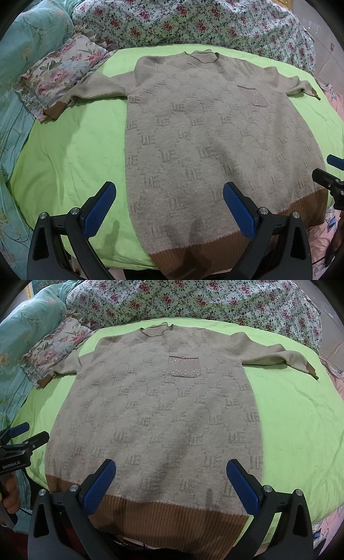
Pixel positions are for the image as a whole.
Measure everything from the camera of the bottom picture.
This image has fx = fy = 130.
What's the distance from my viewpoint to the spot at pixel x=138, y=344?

36.9cm

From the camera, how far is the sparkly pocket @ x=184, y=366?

29.3cm

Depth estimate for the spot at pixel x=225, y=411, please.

21.8cm

